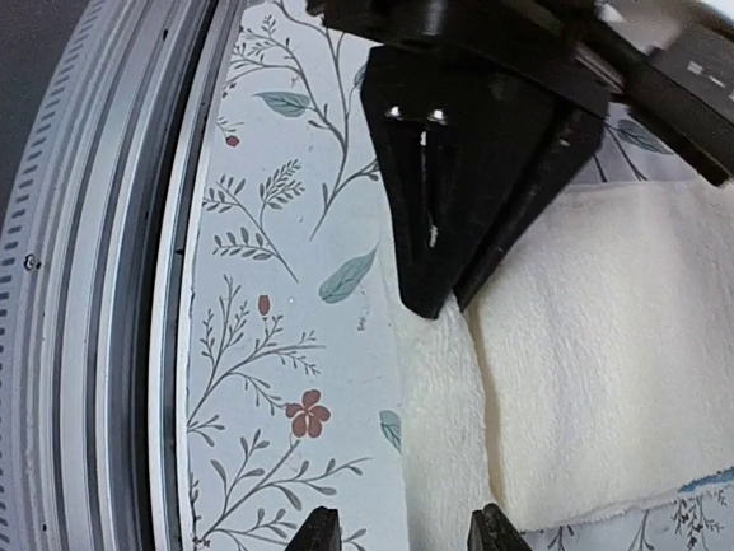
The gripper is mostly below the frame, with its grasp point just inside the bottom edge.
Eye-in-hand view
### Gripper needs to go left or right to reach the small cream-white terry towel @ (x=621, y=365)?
Right.

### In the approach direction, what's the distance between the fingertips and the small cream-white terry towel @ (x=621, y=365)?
6.7 cm.

